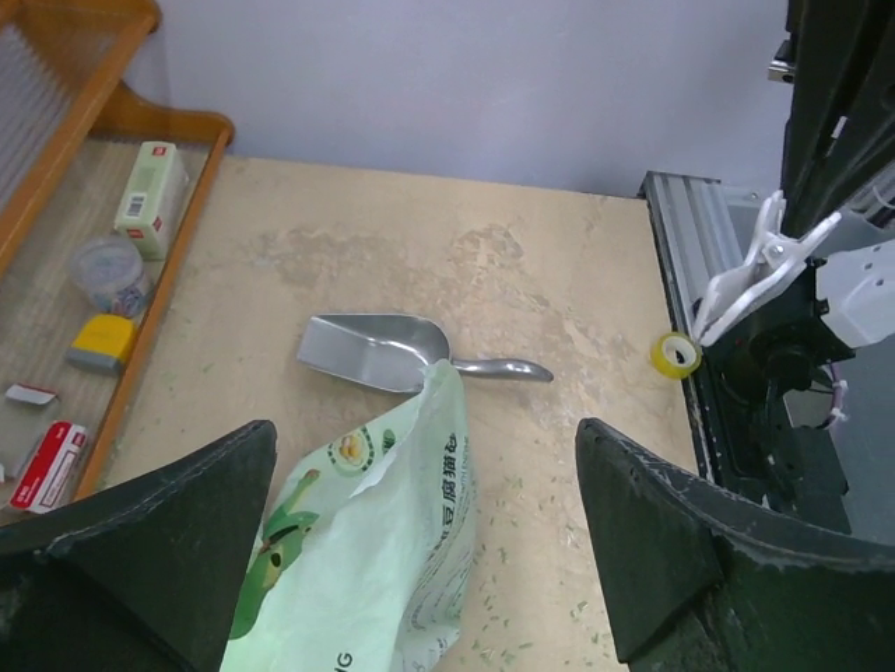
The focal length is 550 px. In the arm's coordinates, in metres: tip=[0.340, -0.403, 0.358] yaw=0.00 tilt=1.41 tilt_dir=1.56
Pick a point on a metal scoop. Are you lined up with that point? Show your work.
Metal scoop: at (378, 350)
Where the gripper would land if lowered straight down: (415, 541)
Error right in the picture ≈ -0.039 m
Error up in the picture ≈ 0.220 m
Picture right, in the arm's axes = (cos(yaw), sin(yaw)) = (cos(0.00), sin(0.00)) = (1.000, 0.000)
Picture up, in the arm's axes = (-sin(yaw), cos(yaw)) = (0.000, 1.000)
Move = error right * picture right + error up * picture up = -0.039 * (1.000, 0.000) + 0.220 * (0.000, 1.000) = (-0.039, 0.220) m
Target = tip + move = (0.340, -0.403) + (-0.039, 0.220) = (0.301, -0.183) m
Length of the move = sqrt((-0.039)^2 + 0.220^2) = 0.223 m
Lined up (within 0.02 m)? 0.223 >= 0.02, so no
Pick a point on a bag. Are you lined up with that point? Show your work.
Bag: at (358, 573)
Where the gripper would land if lowered straight down: (415, 541)
Error right in the picture ≈ -0.025 m
Error up in the picture ≈ -0.014 m
Picture right, in the arm's axes = (cos(yaw), sin(yaw)) = (cos(0.00), sin(0.00)) = (1.000, 0.000)
Picture up, in the arm's axes = (-sin(yaw), cos(yaw)) = (0.000, 1.000)
Move = error right * picture right + error up * picture up = -0.025 * (1.000, 0.000) + (-0.014) * (0.000, 1.000) = (-0.025, -0.014) m
Target = tip + move = (0.340, -0.403) + (-0.025, -0.014) = (0.315, -0.417) m
Length of the move = sqrt((-0.025)^2 + (-0.014)^2) = 0.029 m
Lined up (within 0.02 m)? 0.029 >= 0.02, so no
